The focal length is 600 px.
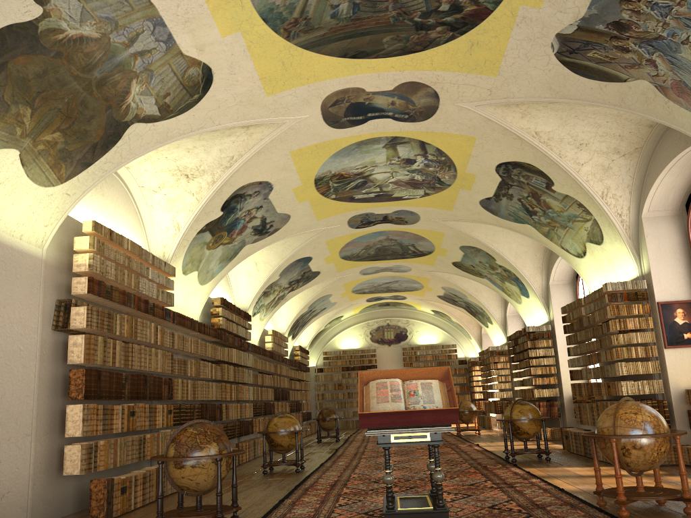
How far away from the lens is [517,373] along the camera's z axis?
892 inches

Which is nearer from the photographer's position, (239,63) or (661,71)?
(661,71)

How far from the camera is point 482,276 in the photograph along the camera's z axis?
963 inches

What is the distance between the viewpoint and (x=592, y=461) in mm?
13322

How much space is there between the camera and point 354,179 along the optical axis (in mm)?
16217

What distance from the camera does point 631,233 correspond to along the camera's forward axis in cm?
1348

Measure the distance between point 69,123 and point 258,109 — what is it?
3.71 m

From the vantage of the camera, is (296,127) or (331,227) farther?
(331,227)

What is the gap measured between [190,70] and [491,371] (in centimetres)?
2229

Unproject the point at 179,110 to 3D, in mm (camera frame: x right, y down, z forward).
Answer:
(-2855, -2748, 10270)

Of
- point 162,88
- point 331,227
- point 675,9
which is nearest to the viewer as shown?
point 675,9

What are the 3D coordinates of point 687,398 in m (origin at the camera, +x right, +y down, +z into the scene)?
(7.00, 2.62, 12.23)

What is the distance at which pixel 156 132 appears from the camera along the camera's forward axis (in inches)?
409

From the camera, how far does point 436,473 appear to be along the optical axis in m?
7.54

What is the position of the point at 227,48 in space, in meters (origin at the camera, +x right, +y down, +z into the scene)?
(-1.85, -3.50, 9.41)

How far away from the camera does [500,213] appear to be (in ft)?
56.9

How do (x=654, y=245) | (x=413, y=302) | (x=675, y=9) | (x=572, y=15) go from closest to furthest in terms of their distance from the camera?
(x=675, y=9)
(x=572, y=15)
(x=654, y=245)
(x=413, y=302)

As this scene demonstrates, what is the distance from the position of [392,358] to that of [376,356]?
51.8 inches

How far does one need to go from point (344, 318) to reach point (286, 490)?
2775 centimetres

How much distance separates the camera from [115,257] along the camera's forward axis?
10.8 metres

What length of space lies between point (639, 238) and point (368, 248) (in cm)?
1163

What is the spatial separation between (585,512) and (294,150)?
9351 millimetres
